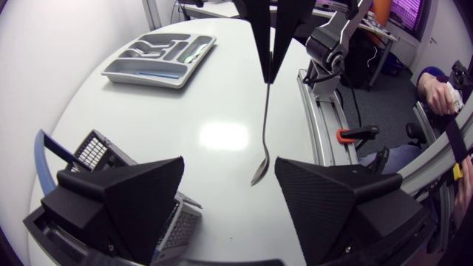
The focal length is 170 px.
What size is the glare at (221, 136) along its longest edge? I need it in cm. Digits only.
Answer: 10.1
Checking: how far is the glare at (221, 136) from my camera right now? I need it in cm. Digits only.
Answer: 34.2
